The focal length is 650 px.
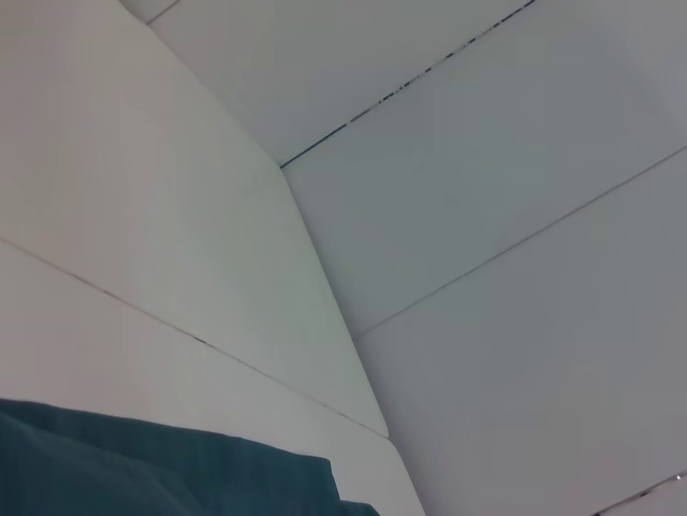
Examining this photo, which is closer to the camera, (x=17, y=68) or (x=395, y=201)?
(x=17, y=68)

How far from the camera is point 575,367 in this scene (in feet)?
2.93

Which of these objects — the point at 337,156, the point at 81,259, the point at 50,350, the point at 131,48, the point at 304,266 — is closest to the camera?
the point at 50,350

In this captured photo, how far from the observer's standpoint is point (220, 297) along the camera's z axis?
0.65 meters

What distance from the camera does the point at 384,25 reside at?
3.451 feet

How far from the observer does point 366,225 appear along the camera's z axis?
1.11m

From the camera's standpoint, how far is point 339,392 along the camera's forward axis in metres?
0.83

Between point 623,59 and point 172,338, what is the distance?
2.751 feet

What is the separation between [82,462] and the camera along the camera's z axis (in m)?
0.36

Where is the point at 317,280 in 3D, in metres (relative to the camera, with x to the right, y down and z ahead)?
(-0.031, 0.028, 1.039)

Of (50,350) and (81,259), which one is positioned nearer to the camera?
(50,350)

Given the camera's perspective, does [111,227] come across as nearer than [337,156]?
Yes

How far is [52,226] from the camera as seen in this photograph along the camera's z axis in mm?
451

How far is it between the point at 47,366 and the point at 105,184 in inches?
8.88

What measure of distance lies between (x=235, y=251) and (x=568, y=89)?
1.998 ft

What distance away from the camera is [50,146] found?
1.674 feet

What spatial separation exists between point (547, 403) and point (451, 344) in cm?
15.9

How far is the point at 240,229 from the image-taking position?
82.4 centimetres

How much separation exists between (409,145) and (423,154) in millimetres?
33

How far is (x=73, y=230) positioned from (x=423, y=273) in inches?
25.69

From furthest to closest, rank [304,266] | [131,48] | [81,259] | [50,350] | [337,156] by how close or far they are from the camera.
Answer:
[337,156] → [304,266] → [131,48] → [81,259] → [50,350]

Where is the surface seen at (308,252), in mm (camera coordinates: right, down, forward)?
(-47, -17, 1090)

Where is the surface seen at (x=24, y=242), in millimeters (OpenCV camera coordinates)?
(-196, -13, 415)
